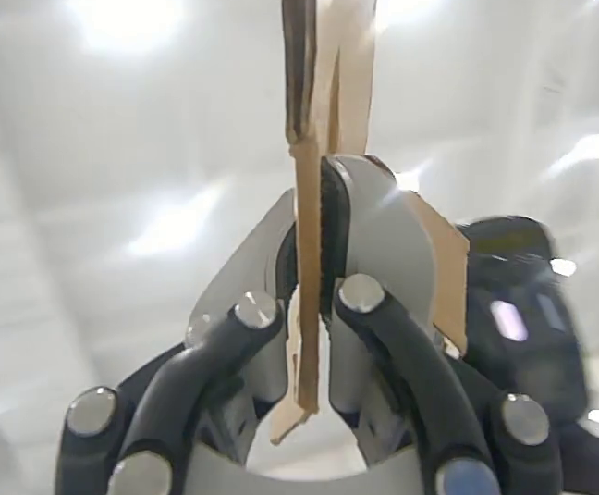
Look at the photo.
Kindly provide the distance between the surface at (521, 167) and the surface at (12, 337). approximately 6.4m
What's the distance to the surface at (12, 337) from the camera position? approximately 5.2m
Along the camera's optical axis, how much farther is the surface at (155, 291) than the surface at (408, 7)? approximately 1.0m
Depth of the surface at (521, 167) from the viewer? approximately 5.3m
distance camera the surface at (427, 170) approximately 5.2m
